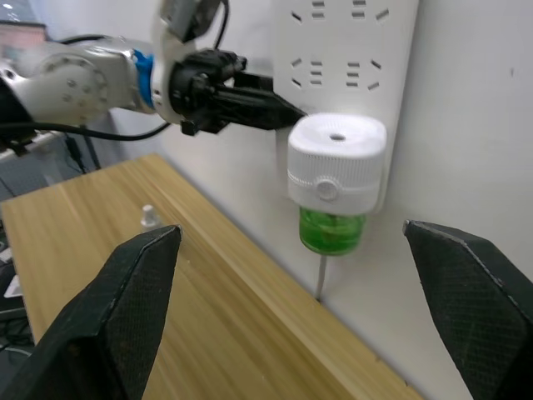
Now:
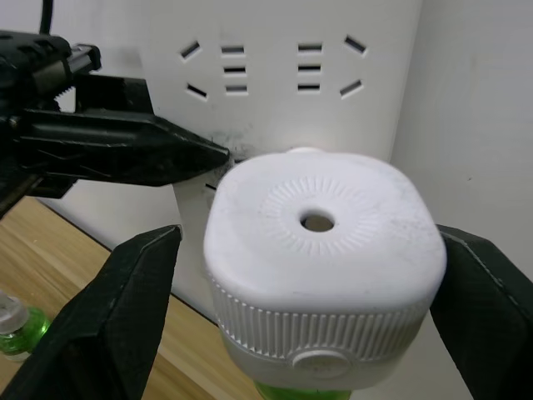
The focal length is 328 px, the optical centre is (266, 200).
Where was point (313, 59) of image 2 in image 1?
[355, 70]
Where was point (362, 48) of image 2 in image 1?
[379, 67]
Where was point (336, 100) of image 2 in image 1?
[365, 92]
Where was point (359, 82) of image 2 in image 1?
[377, 83]
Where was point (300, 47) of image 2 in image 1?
[348, 64]
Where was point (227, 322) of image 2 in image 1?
[287, 172]
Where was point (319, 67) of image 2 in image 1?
[357, 74]
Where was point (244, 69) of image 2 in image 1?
[320, 73]
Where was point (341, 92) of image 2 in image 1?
[368, 88]
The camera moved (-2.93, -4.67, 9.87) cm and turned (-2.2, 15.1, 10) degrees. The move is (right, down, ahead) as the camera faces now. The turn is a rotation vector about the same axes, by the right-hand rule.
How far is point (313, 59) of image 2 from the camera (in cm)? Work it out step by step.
Same point in image 1: (355, 70)
Lens distortion: small
With the camera's turn undone = (355, 70) rotated by (2.2, -15.1, -10) degrees = (243, 53)
Shift in x = 243 - 313 = -70 px
Pixels from centre = 243 - 266 = -23 px
Depth = (focal length · move right - pixels from centre · move ahead) / shift = (328 · (-2.93) - (-23) · 9.87) / (-70) = (-961.04 - (-227.01)) / (-70) = -734.03 / (-70) = 10.5 cm
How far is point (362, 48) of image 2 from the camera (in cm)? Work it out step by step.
Same point in image 1: (379, 67)
Lens distortion: small
With the camera's turn undone = (379, 67) rotated by (2.2, -15.1, -10) degrees = (265, 49)
Shift in x = 265 - 362 = -97 px
Pixels from centre = 265 - 266 = -1 px
Depth = (focal length · move right - pixels from centre · move ahead) / shift = (328 · (-2.93) - (-1) · 9.87) / (-97) = (-961.04 - (-9.87)) / (-97) = -951.17 / (-97) = 9.8 cm
